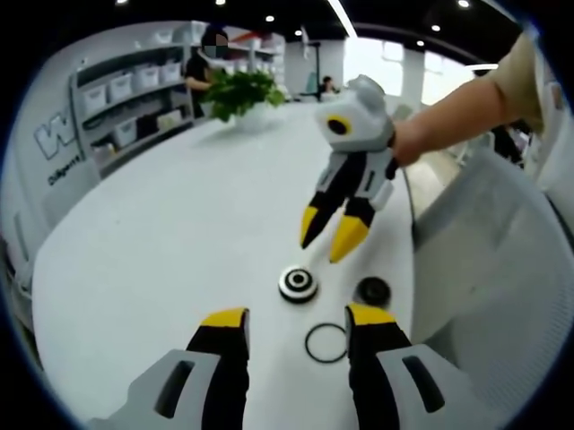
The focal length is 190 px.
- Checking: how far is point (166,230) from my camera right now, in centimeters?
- 28.7 cm
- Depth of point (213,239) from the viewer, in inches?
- 10.7 in
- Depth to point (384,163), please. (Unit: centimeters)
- 17.2 cm
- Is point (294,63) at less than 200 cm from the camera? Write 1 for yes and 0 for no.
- 0
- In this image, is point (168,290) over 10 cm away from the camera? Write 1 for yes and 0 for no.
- 1
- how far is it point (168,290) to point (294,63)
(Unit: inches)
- 204.5 in
